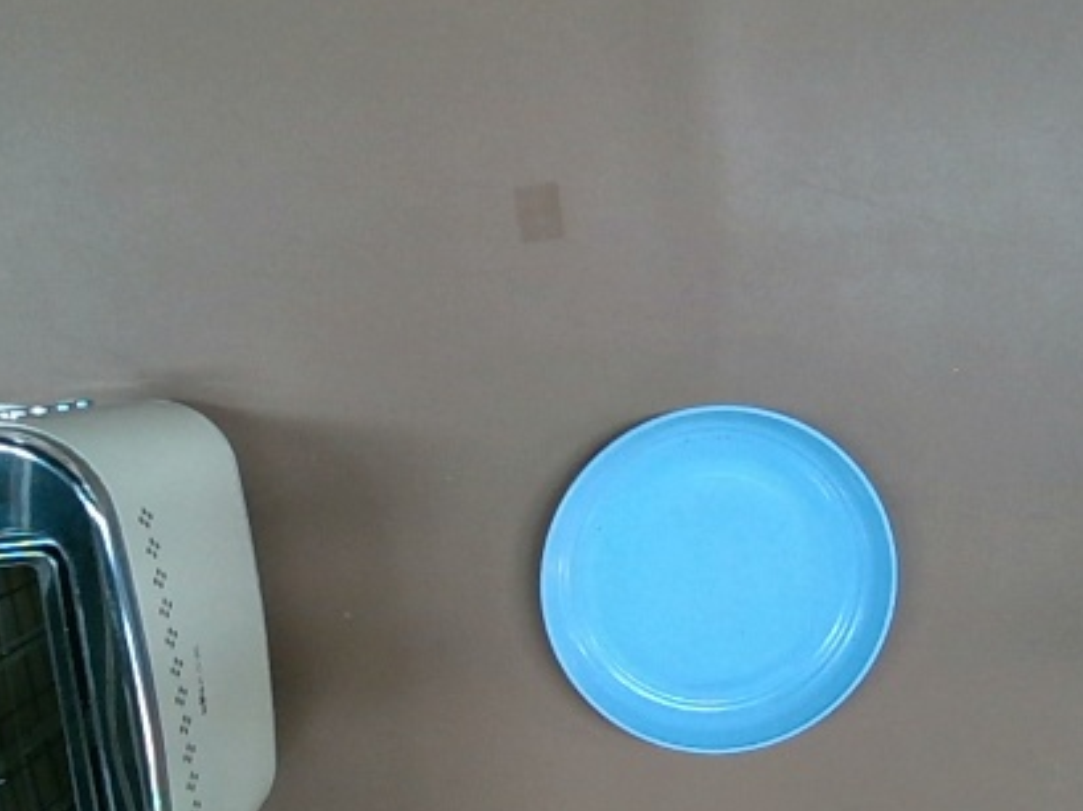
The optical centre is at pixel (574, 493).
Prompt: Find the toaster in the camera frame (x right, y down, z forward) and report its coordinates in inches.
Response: [-7.8, 0.8, 15.6]

